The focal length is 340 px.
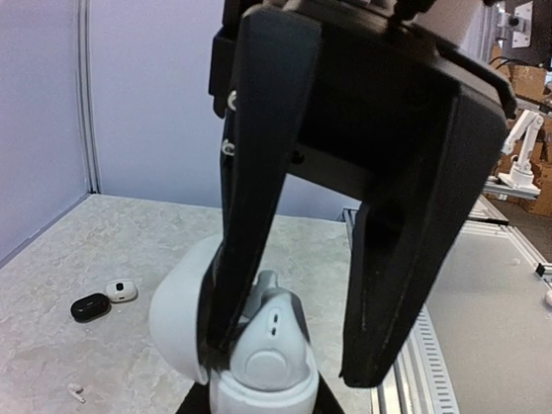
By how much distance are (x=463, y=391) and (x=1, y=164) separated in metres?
0.934

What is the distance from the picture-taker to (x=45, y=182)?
0.698 meters

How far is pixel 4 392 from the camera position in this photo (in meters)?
0.299

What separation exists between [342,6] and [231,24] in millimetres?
34

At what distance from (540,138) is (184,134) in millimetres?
3806

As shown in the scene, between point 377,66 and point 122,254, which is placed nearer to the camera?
point 377,66

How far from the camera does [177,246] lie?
67.3 centimetres

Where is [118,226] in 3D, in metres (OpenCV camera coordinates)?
(-0.365, 0.046, 0.721)

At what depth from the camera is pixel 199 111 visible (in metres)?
0.810

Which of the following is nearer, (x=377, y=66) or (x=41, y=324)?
(x=377, y=66)

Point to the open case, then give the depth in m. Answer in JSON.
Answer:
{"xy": [259, 397], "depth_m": 0.059}

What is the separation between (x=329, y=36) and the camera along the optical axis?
0.076 meters

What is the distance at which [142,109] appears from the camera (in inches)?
32.25

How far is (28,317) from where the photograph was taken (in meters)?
0.429

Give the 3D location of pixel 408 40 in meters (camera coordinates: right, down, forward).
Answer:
(0.037, -0.046, 0.081)

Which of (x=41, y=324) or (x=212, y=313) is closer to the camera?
(x=212, y=313)

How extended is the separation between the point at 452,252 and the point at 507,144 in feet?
2.393

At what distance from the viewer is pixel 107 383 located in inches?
14.22
